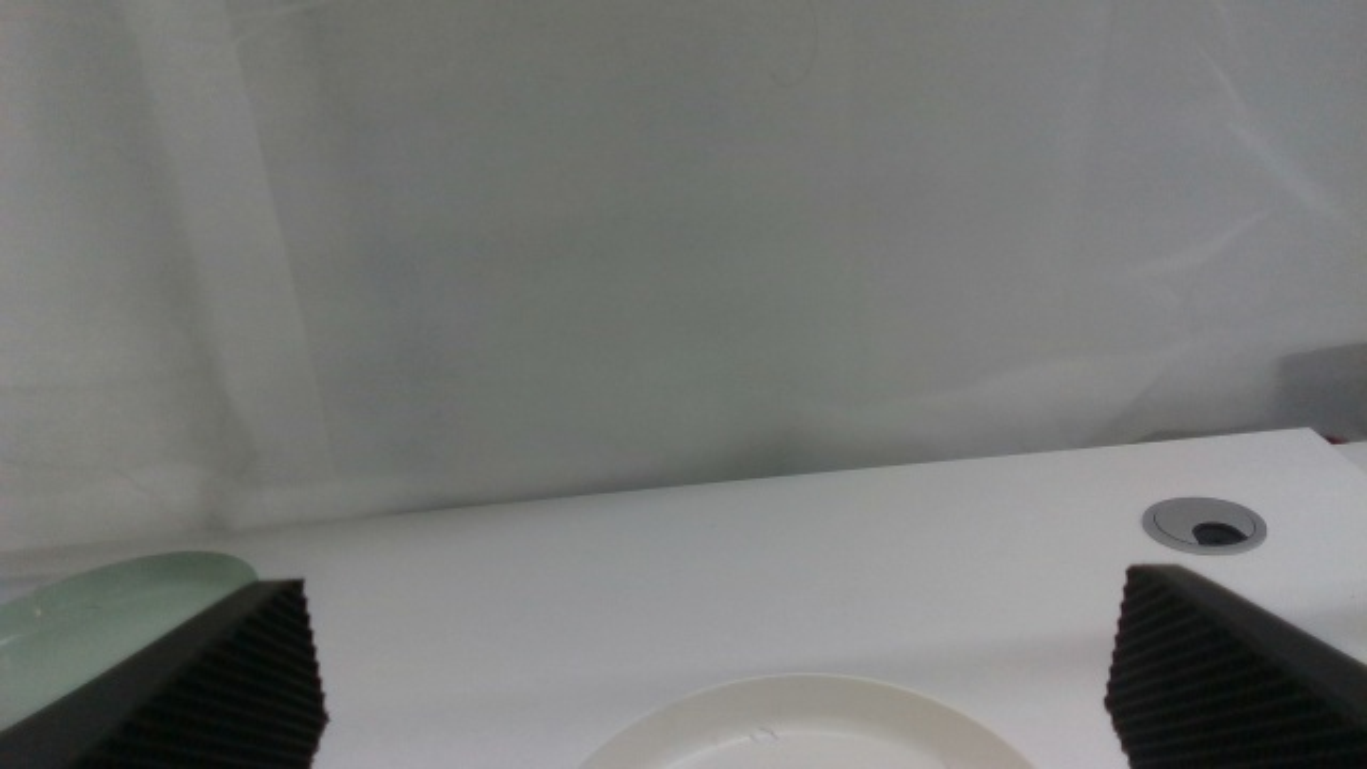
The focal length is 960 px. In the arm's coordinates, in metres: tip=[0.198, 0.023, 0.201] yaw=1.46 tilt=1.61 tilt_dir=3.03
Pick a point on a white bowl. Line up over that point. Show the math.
White bowl: pixel (791, 733)
Where the gripper would land: below the picture
Offset right in the picture ≈ 0.013 m
Offset up in the picture ≈ 0.225 m
Picture right, in the arm's axes = (cos(yaw), sin(yaw)) = (cos(1.46), sin(1.46)) = (0.111, 0.994)
Picture up, in the arm's axes = (-sin(yaw), cos(yaw)) = (-0.994, 0.111)
Move = offset right × picture right + offset up × picture up = 0.013 × (0.111, 0.994) + 0.225 × (-0.994, 0.111) = (-0.222, 0.038) m
Goal = tip + move = (0.198, 0.023) + (-0.222, 0.038) = (-0.024, 0.061) m
Length of the move = √((-0.222)² + 0.038²) = 0.225 m
Lined up before the move (within 0.02 m)? 0.225 ≥ 0.02, so no
